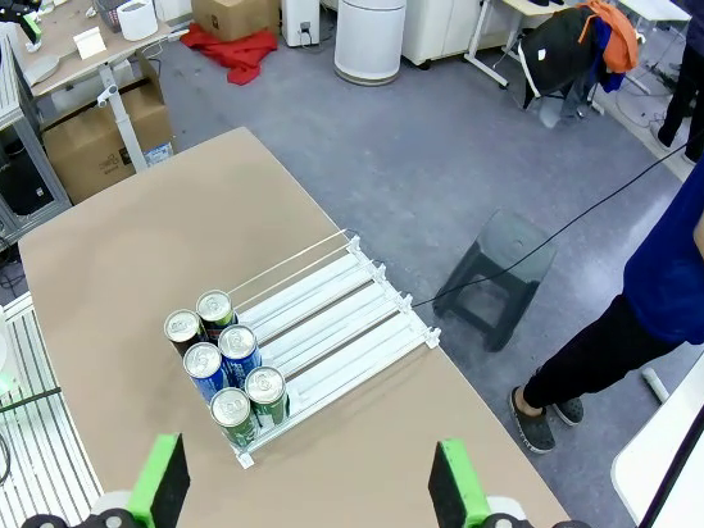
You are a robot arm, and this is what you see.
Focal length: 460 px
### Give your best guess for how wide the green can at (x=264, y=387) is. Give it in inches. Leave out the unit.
1.9

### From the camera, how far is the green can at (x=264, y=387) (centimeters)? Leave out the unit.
58.7

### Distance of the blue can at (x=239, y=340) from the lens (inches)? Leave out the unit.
24.3

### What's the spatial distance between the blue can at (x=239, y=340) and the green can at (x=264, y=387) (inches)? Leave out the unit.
3.0

